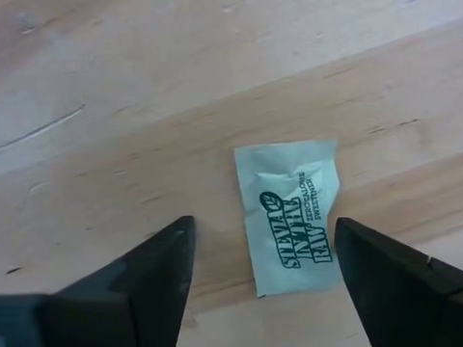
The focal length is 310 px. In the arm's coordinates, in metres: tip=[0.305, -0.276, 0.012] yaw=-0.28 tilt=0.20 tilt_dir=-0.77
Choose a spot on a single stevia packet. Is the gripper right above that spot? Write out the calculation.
Single stevia packet: pixel (291, 216)
Going straight down, the gripper lands at: (266, 229)
Gap right in the picture ≈ 0.008 m
Gap up in the picture ≈ 0.005 m
Picture right, in the arm's axes = (cos(yaw), sin(yaw)) = (cos(-0.28), sin(-0.28)) = (0.961, -0.276)
Picture up, in the arm's axes = (-sin(yaw), cos(yaw)) = (0.276, 0.961)
Move = gap right × picture right + gap up × picture up = 0.008 × (0.961, -0.276) + 0.005 × (0.276, 0.961) = (0.009, 0.003) m
New position = tip + move = (0.305, -0.276) + (0.009, 0.003) = (0.314, -0.273) m
Distance to move = √(0.009² + 0.003²) = 0.009 m
Lined up (within 0.02 m)? 0.009 < 0.02, so yes
